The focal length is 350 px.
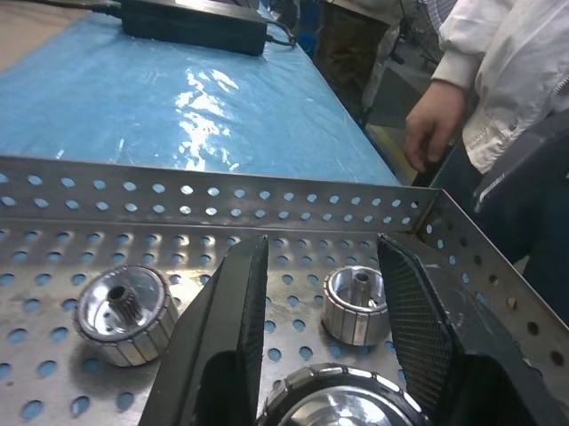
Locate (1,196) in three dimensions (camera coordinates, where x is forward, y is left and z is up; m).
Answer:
(0.178, 0.146, 0.009)

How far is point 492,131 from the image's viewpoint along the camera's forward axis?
50.5 centimetres

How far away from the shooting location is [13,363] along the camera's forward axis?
13.1 cm

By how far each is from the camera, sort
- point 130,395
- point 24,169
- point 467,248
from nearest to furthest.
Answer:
point 130,395 → point 24,169 → point 467,248

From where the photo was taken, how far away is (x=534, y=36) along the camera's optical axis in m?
0.420

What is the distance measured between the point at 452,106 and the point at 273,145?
37.8 cm

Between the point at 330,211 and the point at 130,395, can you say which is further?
the point at 330,211

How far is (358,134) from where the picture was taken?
37.7cm

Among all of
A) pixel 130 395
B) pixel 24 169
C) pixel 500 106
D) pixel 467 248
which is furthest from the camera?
pixel 500 106

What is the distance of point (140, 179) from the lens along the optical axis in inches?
7.37

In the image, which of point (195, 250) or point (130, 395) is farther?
point (195, 250)

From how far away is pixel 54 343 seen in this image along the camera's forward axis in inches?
5.49

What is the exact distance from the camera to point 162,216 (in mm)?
204

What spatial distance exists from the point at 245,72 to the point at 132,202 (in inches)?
12.72

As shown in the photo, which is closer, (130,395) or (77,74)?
(130,395)

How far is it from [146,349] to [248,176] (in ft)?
0.336

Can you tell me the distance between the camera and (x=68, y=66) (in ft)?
1.159

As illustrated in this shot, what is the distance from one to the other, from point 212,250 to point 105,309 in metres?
0.068

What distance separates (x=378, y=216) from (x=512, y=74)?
373 millimetres

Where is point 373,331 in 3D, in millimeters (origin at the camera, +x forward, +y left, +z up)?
(161, -42, -55)

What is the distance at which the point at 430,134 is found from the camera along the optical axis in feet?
1.840

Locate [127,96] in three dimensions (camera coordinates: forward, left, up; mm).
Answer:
(326, 147, 111)

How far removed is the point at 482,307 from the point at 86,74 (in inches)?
15.71
